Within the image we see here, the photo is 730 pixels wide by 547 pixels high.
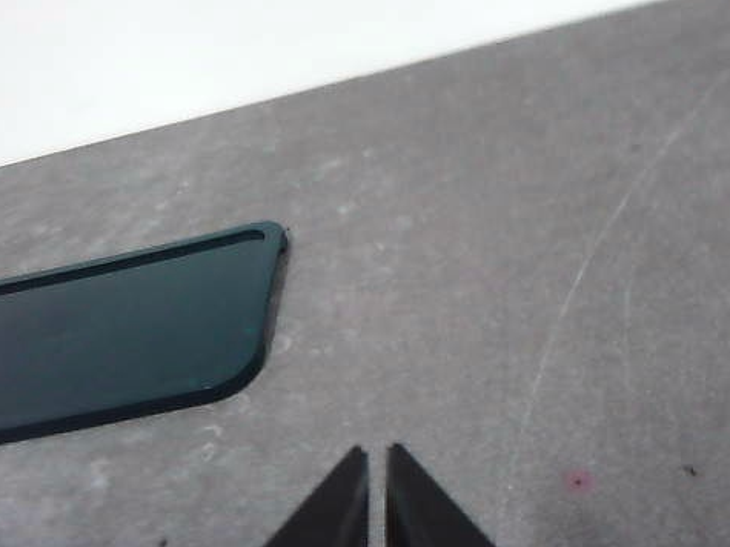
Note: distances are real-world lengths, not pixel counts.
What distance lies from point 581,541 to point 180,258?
31.7cm

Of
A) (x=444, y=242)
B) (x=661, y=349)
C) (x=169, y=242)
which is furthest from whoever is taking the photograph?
(x=169, y=242)

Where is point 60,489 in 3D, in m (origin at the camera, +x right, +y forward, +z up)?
(-0.135, 0.307, -0.096)

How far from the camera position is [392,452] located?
11.5 cm

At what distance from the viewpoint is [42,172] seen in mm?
689

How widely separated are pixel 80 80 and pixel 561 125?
47.3 centimetres

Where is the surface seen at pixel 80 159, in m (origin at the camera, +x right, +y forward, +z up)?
(-0.281, 0.696, 0.113)

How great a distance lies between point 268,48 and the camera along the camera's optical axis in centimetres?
67.8

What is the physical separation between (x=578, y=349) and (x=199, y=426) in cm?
17.4

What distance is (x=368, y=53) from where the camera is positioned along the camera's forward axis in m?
0.681

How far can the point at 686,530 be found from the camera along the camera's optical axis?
216mm

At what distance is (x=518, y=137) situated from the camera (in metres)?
0.485

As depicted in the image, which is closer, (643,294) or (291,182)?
(643,294)

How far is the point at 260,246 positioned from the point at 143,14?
345 millimetres

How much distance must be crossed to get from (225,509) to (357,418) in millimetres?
65

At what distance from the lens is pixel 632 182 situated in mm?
398

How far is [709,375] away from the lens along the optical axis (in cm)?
26.6

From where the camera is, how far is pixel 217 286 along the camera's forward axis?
1.349 feet

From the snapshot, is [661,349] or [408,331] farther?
[408,331]

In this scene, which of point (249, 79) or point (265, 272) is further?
point (249, 79)

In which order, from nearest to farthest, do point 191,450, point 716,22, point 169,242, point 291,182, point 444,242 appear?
point 191,450 < point 444,242 < point 169,242 < point 291,182 < point 716,22

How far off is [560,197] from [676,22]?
0.288m

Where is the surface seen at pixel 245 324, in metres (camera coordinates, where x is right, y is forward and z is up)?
(-0.064, 0.367, -0.027)
